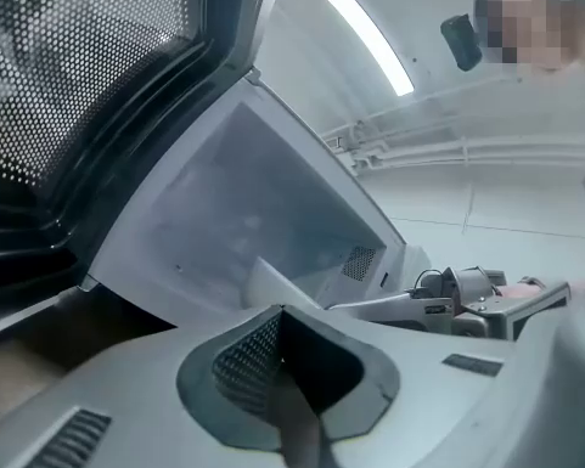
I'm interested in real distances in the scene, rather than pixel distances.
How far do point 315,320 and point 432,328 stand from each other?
0.375 ft

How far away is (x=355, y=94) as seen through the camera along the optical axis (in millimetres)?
2207

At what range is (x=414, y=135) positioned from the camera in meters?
2.205

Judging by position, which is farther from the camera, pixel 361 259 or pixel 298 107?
pixel 298 107

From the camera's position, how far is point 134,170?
0.308 ft

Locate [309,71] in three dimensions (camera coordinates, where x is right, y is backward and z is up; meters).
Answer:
(0.285, -2.189, 2.495)

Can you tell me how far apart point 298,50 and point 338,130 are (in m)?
1.409

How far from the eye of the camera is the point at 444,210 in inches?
72.65

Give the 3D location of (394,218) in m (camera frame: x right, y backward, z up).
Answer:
(1.383, -2.308, 0.193)

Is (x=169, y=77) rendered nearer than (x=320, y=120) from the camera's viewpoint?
Yes

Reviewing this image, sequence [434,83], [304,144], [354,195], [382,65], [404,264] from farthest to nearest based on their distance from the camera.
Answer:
[434,83], [382,65], [404,264], [354,195], [304,144]

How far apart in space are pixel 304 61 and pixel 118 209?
3.246m

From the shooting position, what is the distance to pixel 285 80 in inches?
99.89

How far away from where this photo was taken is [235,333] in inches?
2.91

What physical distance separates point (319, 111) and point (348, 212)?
3.400 m

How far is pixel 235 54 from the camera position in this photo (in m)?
0.090

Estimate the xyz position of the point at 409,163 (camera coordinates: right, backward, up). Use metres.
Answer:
(1.622, -2.179, 0.938)

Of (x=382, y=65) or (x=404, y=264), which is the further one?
(x=382, y=65)

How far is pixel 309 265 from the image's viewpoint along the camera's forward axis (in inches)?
15.18

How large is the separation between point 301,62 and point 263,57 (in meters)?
0.730

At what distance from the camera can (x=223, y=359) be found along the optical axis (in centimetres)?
6.1

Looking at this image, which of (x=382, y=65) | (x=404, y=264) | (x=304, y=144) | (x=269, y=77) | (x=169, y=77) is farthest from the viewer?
(x=269, y=77)
